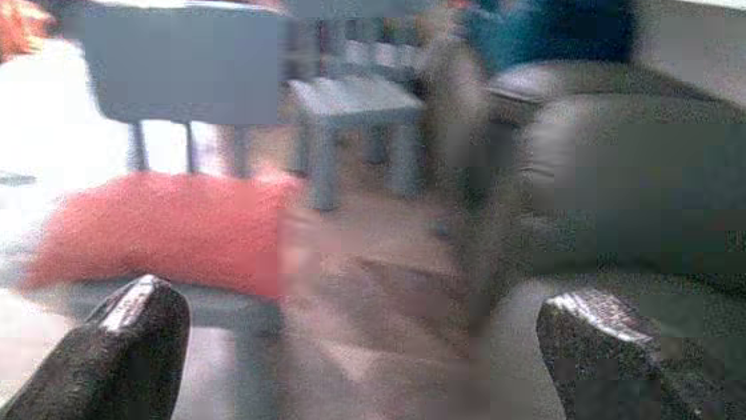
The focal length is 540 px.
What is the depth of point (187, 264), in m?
0.84
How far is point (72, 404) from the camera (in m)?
0.06
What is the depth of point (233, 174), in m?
1.00
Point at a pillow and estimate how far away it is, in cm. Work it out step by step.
Location: (196, 230)
Edge pixels: (45, 227), (278, 237)
Size in the image = √((278 − 45)² + (237 − 227)²) = 233 px
Real size ≈ 39.2 cm
Distance from the camera = focal length × real size / size in the image = 540 × 39.2 / 233 = 90.8 cm
